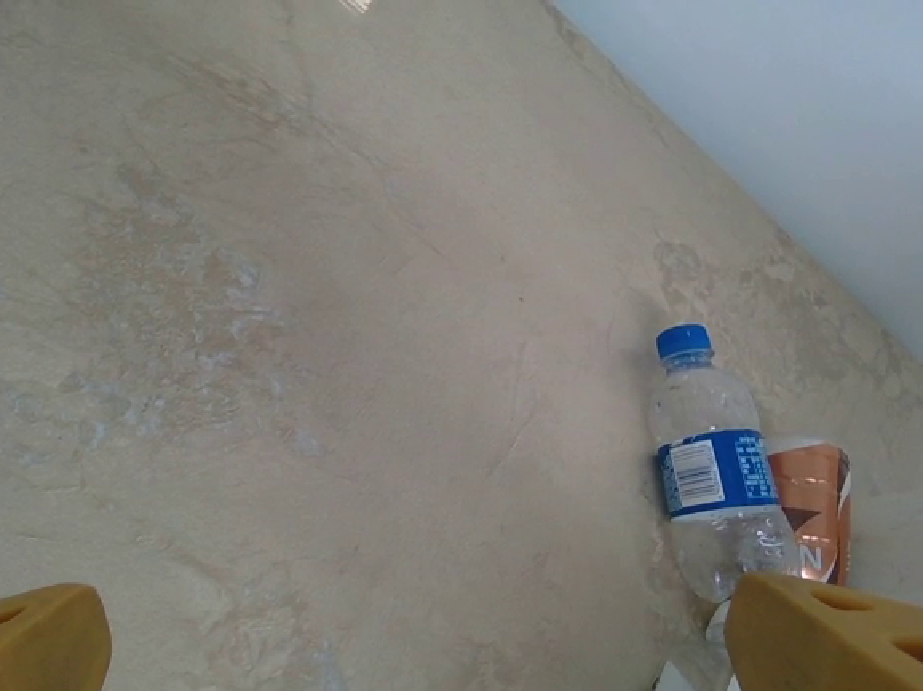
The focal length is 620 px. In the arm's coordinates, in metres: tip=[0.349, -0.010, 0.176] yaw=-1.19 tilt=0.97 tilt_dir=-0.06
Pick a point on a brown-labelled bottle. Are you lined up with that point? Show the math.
Brown-labelled bottle: at (812, 503)
Going straight down, the gripper lands at: (172, 617)
Error right in the picture ~ 0.332 m
Error up in the picture ~ 0.065 m
Picture right, in the arm's axes = (cos(yaw), sin(yaw)) = (cos(-1.19), sin(-1.19)) = (0.372, -0.928)
Picture up, in the arm's axes = (-sin(yaw), cos(yaw)) = (0.928, 0.372)
Move = error right * picture right + error up * picture up = 0.332 * (0.372, -0.928) + 0.065 * (0.928, 0.372) = (0.184, -0.284) m
Target = tip + move = (0.349, -0.010) + (0.184, -0.284) = (0.533, -0.294) m
Distance to move = sqrt(0.184**2 + (-0.284)**2) = 0.338 m
Lined up (within 0.02 m)? 0.338 >= 0.02, so no
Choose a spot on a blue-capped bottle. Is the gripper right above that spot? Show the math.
Blue-capped bottle: at (716, 479)
Going straight down, the gripper lands at: (172, 617)
Error right in the picture ~ 0.259 m
Error up in the picture ~ 0.072 m
Picture right, in the arm's axes = (cos(yaw), sin(yaw)) = (cos(-1.19), sin(-1.19)) = (0.372, -0.928)
Picture up, in the arm's axes = (-sin(yaw), cos(yaw)) = (0.928, 0.372)
Move = error right * picture right + error up * picture up = 0.259 * (0.372, -0.928) + 0.072 * (0.928, 0.372) = (0.163, -0.214) m
Target = tip + move = (0.349, -0.010) + (0.163, -0.214) = (0.512, -0.224) m
Distance to move = sqrt(0.163**2 + (-0.214)**2) = 0.269 m
Lined up (within 0.02 m)? 0.269 >= 0.02, so no
